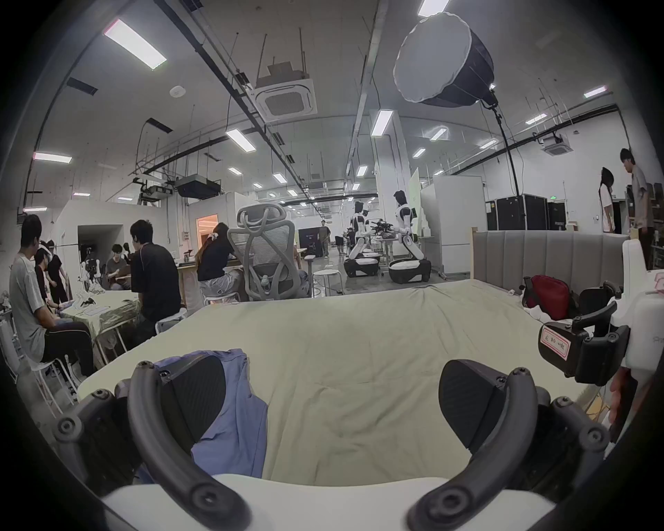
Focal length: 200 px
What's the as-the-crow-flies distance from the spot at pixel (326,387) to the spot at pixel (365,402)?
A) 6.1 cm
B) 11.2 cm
B
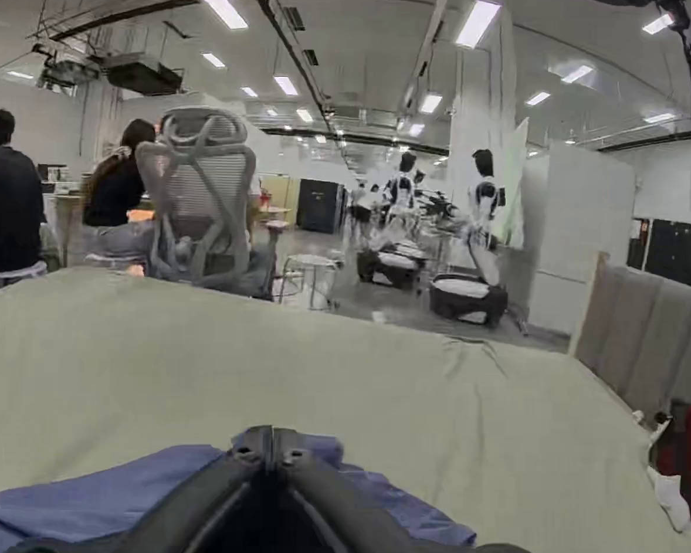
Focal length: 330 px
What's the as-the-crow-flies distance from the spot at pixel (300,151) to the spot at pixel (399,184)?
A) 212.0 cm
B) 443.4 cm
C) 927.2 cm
B
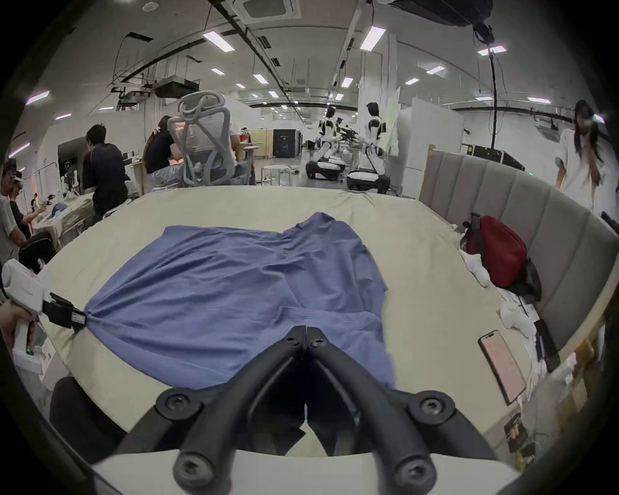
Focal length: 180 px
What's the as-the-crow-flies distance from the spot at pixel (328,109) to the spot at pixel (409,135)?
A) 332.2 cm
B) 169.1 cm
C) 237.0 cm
B
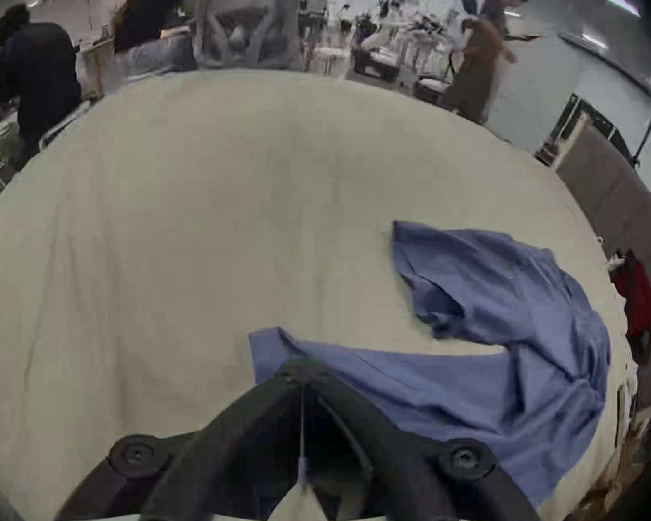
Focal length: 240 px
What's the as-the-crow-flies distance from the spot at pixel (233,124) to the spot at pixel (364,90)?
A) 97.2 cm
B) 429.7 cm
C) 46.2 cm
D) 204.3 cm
C
